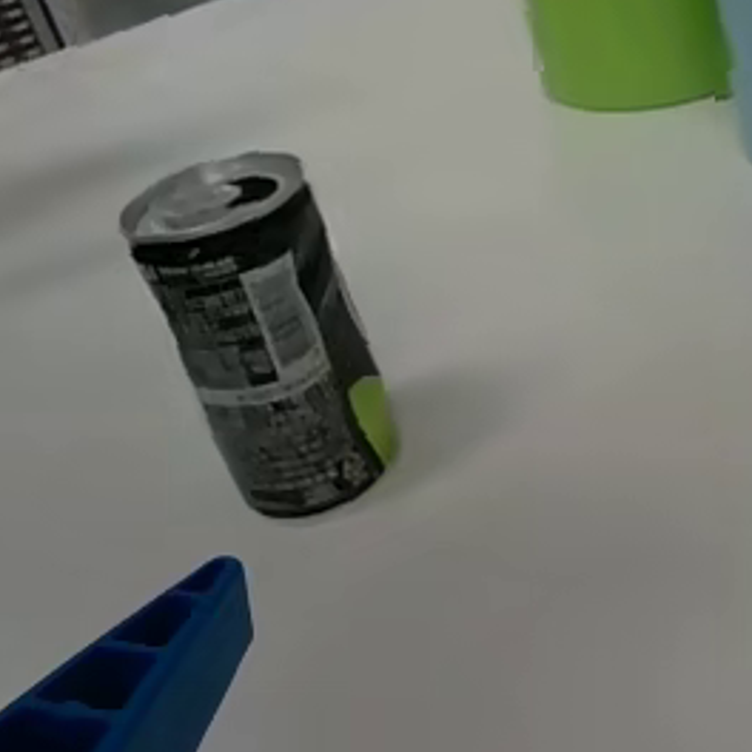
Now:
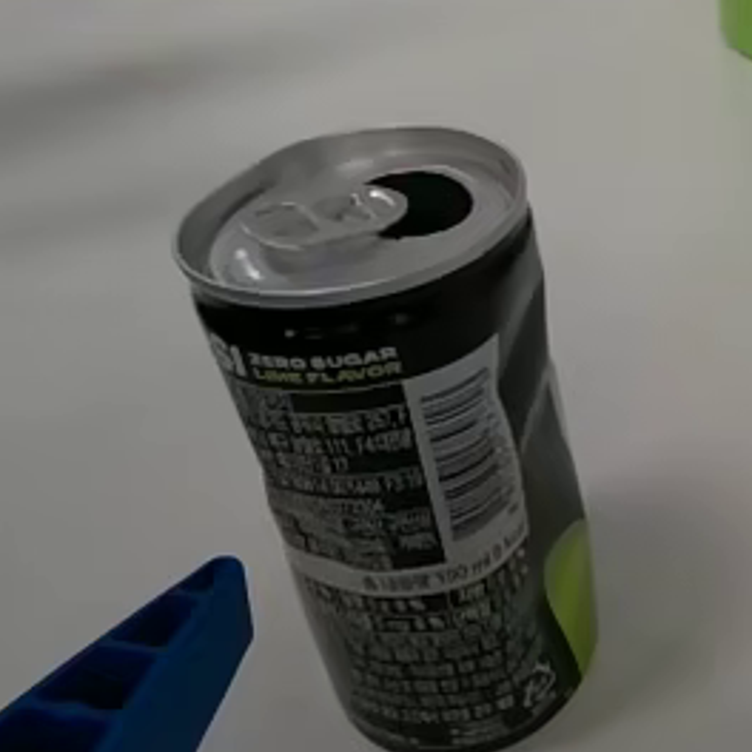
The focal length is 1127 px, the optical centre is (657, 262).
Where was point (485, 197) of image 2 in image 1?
[285, 182]
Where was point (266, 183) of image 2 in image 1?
[167, 189]
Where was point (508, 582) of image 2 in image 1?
[321, 395]
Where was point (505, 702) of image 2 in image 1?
[332, 473]
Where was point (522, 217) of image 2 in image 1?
[300, 187]
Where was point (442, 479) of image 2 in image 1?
[271, 331]
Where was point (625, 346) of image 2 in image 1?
[437, 299]
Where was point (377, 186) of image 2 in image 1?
[226, 184]
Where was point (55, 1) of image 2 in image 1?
[25, 116]
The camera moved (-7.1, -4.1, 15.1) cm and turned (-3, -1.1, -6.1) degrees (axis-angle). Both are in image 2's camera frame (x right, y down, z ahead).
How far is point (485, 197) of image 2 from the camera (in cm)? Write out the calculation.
Match in image 1: (285, 182)
Lens distortion: small
Without the rotation = (285, 182) rotated by (3, 1.1, 6.1) degrees = (320, 85)
Parallax in x = 320 - 485 = -165 px
Pixels from centre = 320 - 657 = -337 px
Depth = (focal length * move right - pixels from centre * move ahead) / parallax = (1127 * (-7.1) - (-337) * 15.1) / (-165) = (-8001.7 - (-5088.7)) / (-165) = -2913 / (-165) = 17.7 cm
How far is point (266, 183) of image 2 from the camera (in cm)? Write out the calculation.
Match in image 1: (167, 189)
Lens distortion: small
Without the rotation = (167, 189) rotated by (3, 1.1, 6.1) degrees = (203, 80)
Parallax in y = 80 - 183 = -103 px
Pixels from centre = 80 - 262 = -182 px
Depth = (focal length * move down - pixels from centre * move ahead) / parallax = (1127 * (-4.1) - (-182) * 15.1) / (-103) = (-4620.7 - (-2748.2)) / (-103) = -1872.5 / (-103) = 18.2 cm
